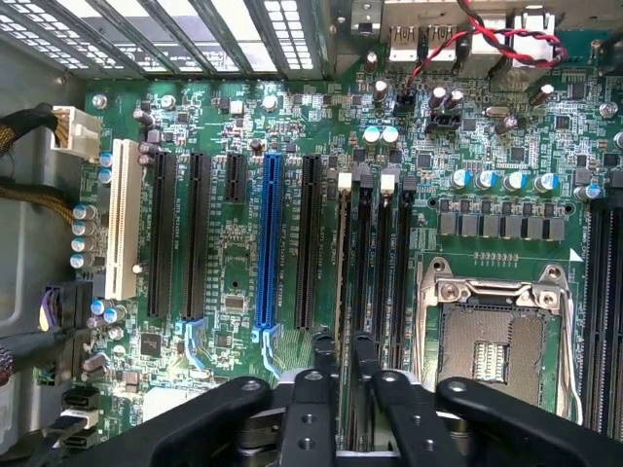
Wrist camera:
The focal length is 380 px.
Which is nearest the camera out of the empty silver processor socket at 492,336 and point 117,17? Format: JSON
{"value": "point 117,17"}
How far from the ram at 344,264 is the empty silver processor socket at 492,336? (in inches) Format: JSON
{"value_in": 3.2}
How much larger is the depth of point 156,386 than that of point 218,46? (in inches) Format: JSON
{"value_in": 1.4}
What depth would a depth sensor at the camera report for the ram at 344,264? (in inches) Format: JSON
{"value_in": 7.9}
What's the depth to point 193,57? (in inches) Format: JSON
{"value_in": 7.5}
